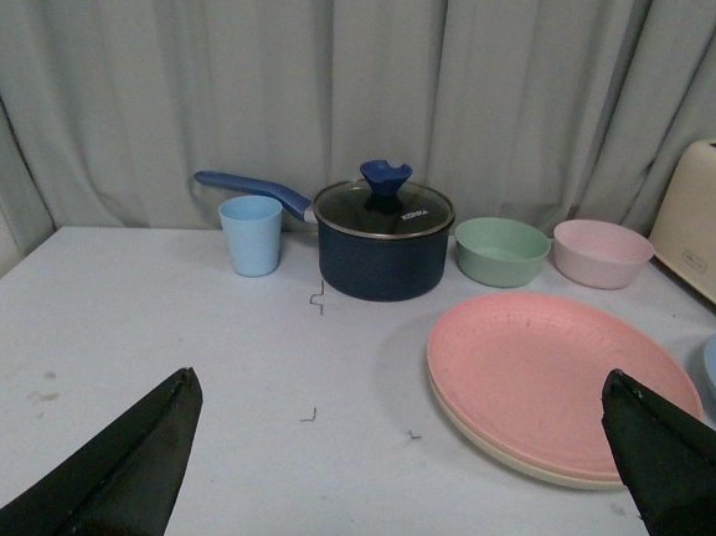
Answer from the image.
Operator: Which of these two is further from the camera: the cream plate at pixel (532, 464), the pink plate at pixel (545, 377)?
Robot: the pink plate
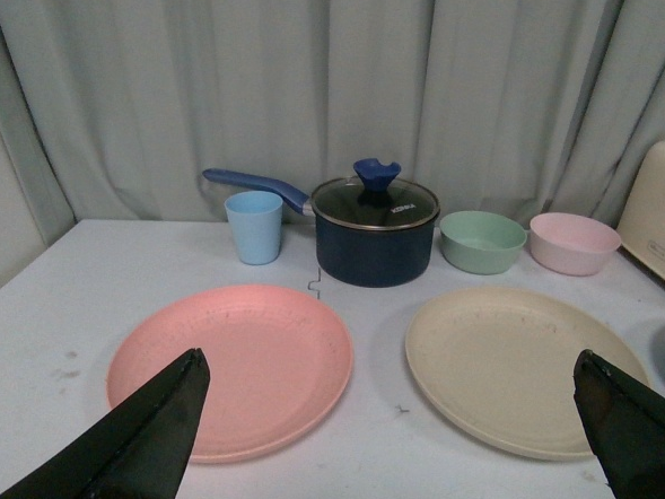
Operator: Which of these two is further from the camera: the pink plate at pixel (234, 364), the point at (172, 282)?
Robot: the point at (172, 282)
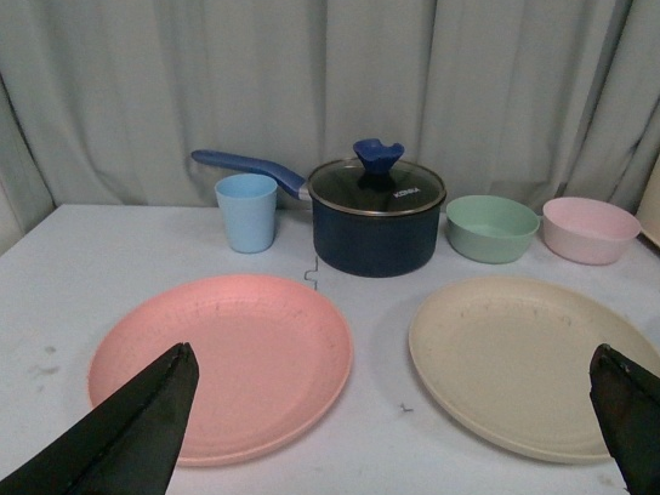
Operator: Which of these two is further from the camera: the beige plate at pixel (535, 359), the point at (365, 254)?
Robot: the point at (365, 254)
